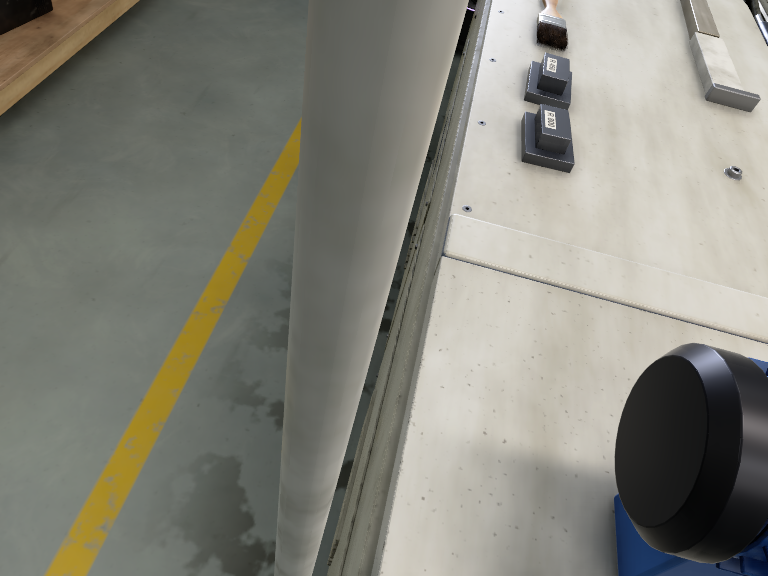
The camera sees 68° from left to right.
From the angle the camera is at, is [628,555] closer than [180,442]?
Yes

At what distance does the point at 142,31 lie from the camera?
7.992 ft

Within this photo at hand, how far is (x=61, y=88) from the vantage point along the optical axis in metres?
2.102

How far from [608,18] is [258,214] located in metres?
1.178

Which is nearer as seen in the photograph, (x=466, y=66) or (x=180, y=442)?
(x=466, y=66)

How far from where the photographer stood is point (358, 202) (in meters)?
0.101

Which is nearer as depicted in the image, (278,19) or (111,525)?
(111,525)

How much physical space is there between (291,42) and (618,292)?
2.384 metres

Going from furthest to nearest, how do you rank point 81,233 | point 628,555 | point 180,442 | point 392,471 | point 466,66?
point 81,233 > point 180,442 > point 466,66 > point 392,471 > point 628,555

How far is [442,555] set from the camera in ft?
1.307

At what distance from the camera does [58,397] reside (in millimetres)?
1361

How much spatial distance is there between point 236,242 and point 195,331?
349 mm

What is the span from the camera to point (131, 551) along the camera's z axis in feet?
3.871

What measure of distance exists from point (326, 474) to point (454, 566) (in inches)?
9.47

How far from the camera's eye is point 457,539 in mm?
407

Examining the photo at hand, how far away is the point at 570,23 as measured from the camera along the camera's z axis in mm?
1040

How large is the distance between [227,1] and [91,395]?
6.977 ft

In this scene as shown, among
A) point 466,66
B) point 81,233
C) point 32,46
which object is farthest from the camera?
point 32,46

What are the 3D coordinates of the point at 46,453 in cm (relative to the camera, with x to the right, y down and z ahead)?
(-76.3, 37.4, 127.6)

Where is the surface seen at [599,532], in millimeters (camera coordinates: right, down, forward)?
(163, 185, 427)

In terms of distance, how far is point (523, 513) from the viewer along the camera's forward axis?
0.427 m

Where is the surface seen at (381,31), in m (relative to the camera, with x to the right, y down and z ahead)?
(0.000, -0.035, 0.077)

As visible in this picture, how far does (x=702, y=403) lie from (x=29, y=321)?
5.303 feet
